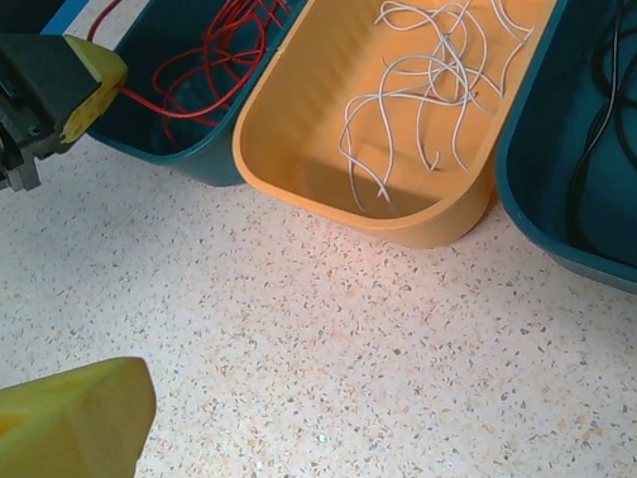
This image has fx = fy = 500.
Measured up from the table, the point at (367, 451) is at 0.0 cm.
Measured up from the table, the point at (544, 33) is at 6.6 cm.
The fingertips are 17.7 cm off the table.
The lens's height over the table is 27.0 cm.
